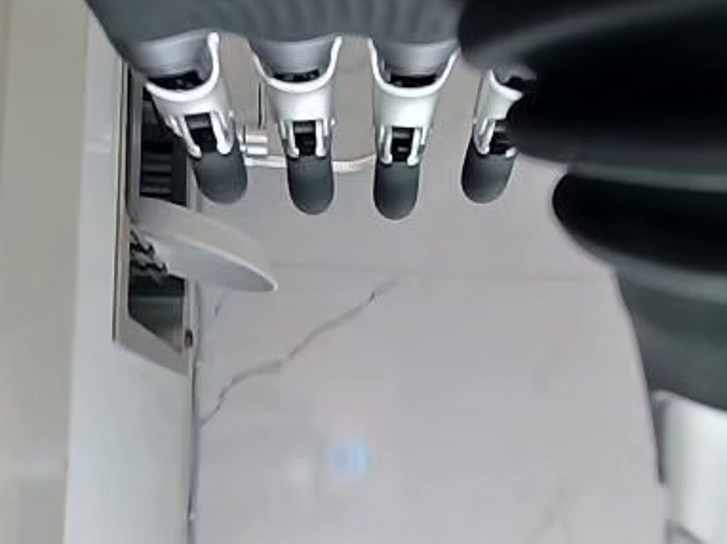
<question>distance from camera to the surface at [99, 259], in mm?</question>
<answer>381 mm.</answer>
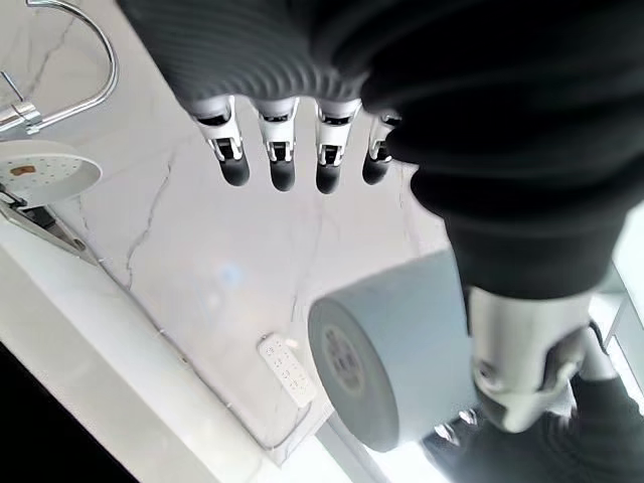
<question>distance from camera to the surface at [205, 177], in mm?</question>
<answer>842 mm.</answer>
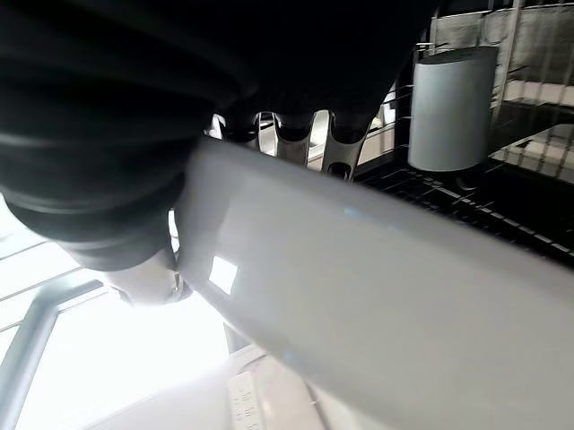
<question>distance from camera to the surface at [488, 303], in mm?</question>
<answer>65 mm.</answer>
